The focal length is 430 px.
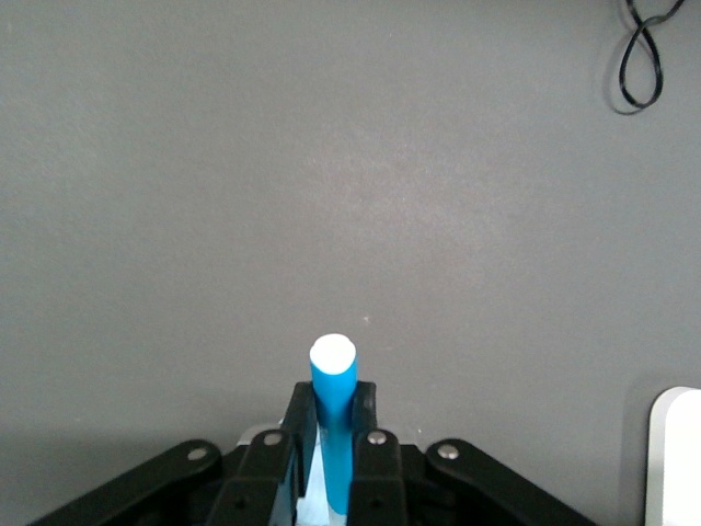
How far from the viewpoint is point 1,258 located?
26.5 cm

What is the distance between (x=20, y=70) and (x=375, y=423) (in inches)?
12.66

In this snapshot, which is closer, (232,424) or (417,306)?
(232,424)

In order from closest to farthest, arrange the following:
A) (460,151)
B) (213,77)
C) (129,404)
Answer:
1. (129,404)
2. (213,77)
3. (460,151)

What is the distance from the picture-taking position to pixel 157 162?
28.4 centimetres

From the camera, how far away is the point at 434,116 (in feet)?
1.039

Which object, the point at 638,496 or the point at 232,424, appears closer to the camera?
the point at 232,424

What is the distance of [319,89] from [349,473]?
0.827 ft

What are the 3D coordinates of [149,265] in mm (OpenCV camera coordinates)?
(-134, 1, 277)

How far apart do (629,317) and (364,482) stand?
1.029 ft

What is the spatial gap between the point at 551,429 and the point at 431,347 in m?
0.109

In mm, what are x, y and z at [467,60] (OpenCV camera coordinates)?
(88, -157, 325)

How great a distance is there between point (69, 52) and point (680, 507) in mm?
530

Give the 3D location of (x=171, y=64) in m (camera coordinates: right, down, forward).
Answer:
(-0.126, -0.139, 0.292)

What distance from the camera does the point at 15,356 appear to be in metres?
0.261

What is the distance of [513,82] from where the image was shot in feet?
1.079

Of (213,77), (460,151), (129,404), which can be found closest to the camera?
(129,404)

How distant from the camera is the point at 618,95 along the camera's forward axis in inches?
13.48

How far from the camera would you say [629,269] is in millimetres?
328

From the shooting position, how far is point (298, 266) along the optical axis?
29.2 cm

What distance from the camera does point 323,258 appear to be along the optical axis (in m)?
0.295

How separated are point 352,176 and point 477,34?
15.5 centimetres

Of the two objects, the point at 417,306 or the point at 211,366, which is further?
the point at 417,306
